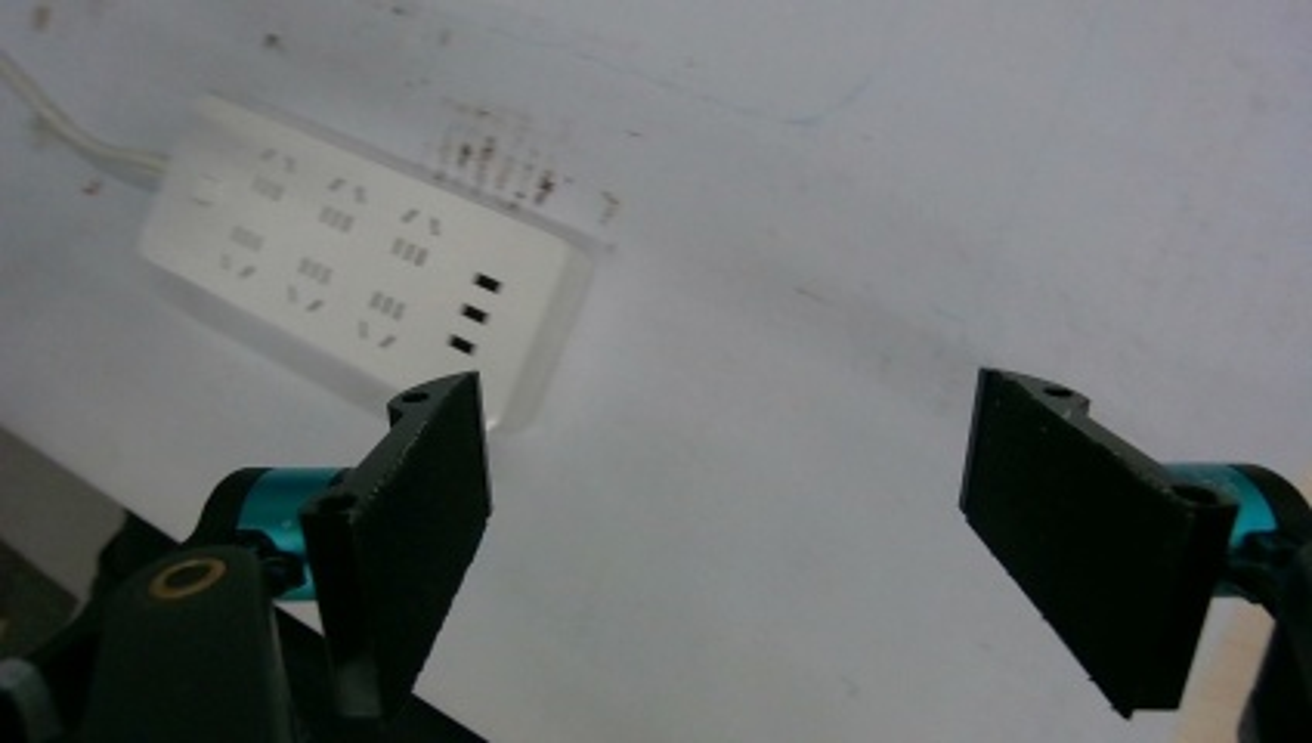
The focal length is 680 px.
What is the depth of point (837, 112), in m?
0.277
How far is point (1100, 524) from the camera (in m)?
0.078
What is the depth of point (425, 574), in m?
0.082
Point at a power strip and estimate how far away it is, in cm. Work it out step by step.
Position in the image: (363, 264)
Edges: (325, 354), (399, 174)
Apparent size = sqrt((399 - 325)**2 + (354 - 174)**2) = 195 px
Actual size ~ 8.6 cm
Distance from the camera = focal length * actual size / apparent size = 680 * 8.6 / 195 = 30.0 cm
